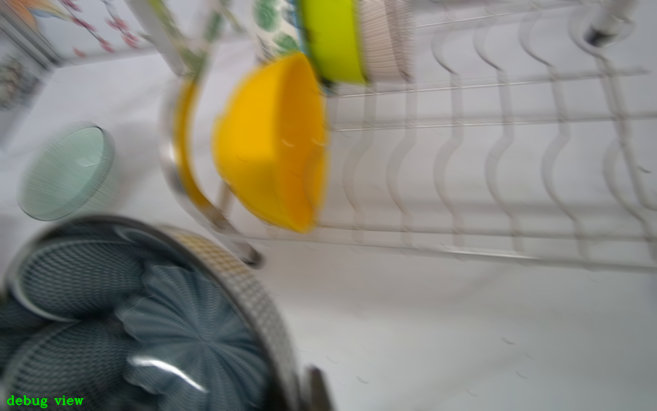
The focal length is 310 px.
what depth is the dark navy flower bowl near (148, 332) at 12.5 centimeters
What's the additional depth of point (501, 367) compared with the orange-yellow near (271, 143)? 6.7 centimeters
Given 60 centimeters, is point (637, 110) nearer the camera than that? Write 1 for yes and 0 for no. 1
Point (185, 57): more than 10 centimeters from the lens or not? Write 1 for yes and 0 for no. 1
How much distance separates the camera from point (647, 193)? 26.4 centimeters
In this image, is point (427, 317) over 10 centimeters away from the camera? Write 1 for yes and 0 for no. 1
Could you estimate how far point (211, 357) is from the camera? 12.6 centimeters
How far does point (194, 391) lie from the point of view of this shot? 12.6 centimeters
